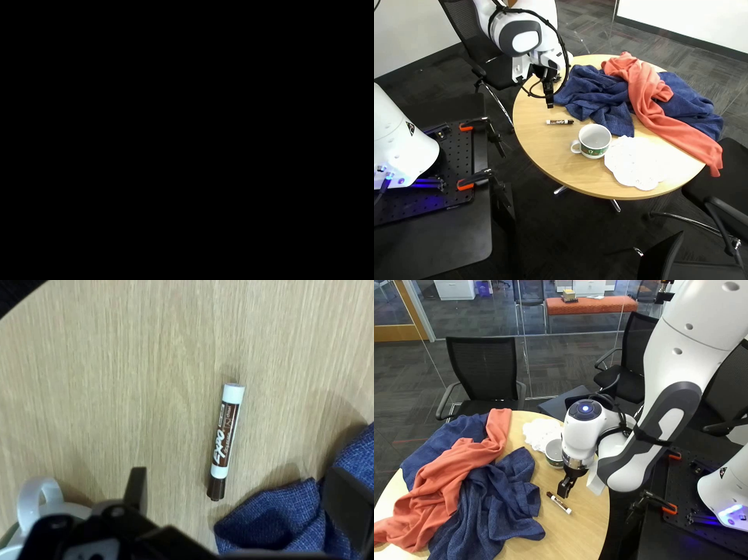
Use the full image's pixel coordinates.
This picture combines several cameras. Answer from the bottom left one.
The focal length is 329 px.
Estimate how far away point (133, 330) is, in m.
0.281
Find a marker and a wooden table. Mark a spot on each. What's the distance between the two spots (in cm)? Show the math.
Marker: at (226, 436), depth ≈ 30.0 cm
Wooden table: at (85, 392), depth ≈ 30.0 cm
Offset across the image ≈ 13.4 cm
Depth offset = 30.0 - 30.0 = 0.0 cm
Distance = √(offset across the image² + depth offset²) = √(13.4² + 0.0²) = 13.4 cm
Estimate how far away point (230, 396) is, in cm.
28.9
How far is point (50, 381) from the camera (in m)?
0.296
